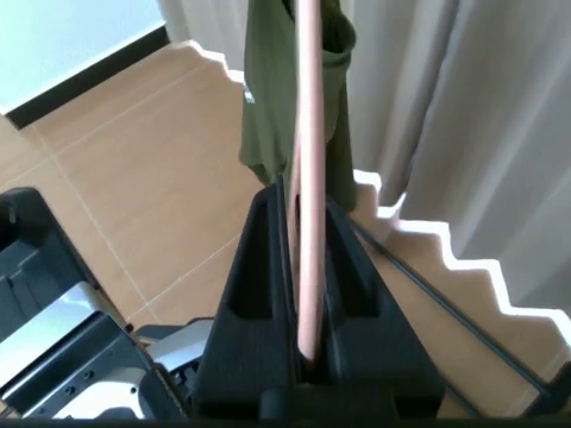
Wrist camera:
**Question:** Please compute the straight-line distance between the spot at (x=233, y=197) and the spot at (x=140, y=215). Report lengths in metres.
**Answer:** 0.347

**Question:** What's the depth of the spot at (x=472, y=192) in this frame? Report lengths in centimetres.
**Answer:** 93.2

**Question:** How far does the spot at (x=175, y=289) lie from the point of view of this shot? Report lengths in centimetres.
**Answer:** 120.0

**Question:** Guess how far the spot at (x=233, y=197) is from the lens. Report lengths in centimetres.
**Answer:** 135.3

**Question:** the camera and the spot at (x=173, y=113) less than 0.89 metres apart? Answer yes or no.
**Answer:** no

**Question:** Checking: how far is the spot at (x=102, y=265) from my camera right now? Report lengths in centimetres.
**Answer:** 128.0

